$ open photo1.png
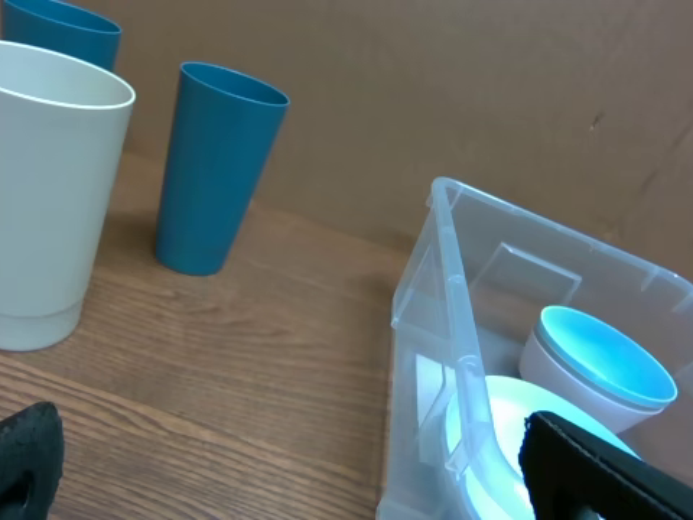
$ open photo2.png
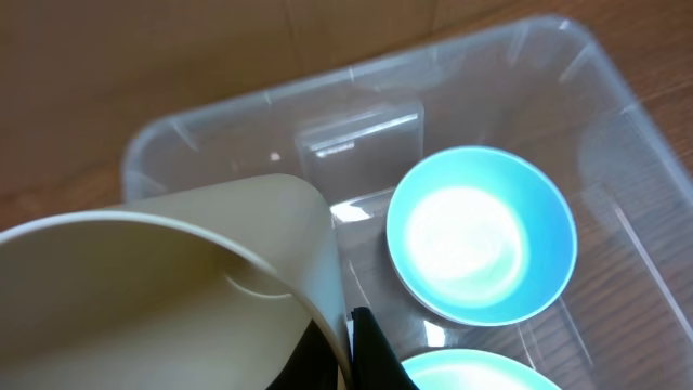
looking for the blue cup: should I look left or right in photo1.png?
Left
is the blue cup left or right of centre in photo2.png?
Right
